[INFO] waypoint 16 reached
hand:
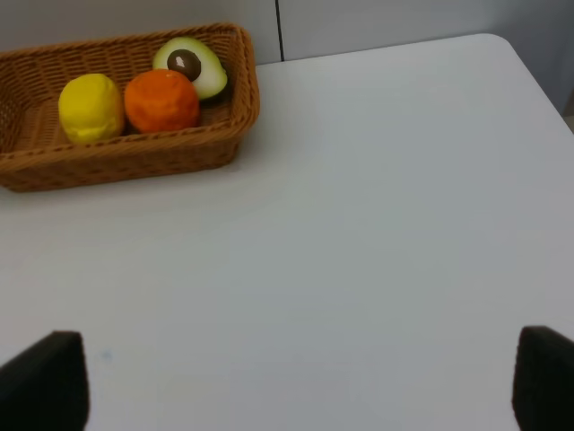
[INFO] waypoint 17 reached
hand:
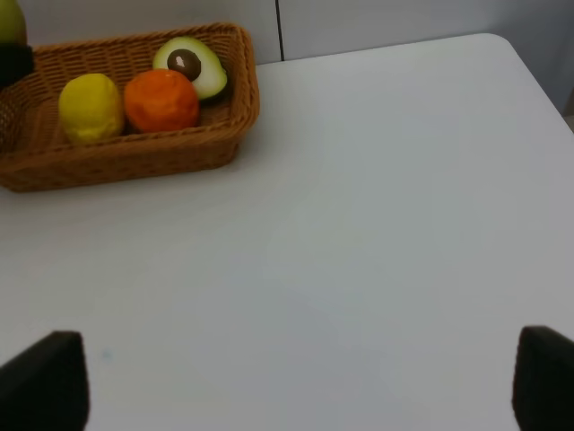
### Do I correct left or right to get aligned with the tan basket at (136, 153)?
left

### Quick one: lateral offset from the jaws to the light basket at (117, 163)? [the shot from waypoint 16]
left: 0.162m

